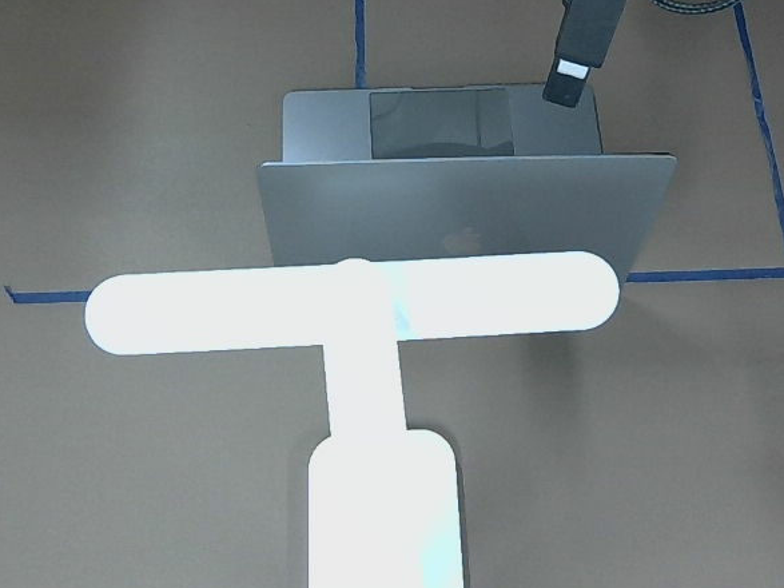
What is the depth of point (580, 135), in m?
0.901
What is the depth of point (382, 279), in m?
0.477
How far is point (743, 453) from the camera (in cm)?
78.7
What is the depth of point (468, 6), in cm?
96.5
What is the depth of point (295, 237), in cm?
71.9
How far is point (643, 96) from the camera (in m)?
0.927
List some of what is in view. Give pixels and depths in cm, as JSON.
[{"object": "white desk lamp", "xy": [385, 560], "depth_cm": 42.4}]
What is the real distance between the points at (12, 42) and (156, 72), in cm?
14.9
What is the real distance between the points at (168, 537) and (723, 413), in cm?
47.9
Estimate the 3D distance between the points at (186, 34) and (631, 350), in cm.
53.2
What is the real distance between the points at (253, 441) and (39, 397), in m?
0.186
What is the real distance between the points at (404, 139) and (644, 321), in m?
0.279
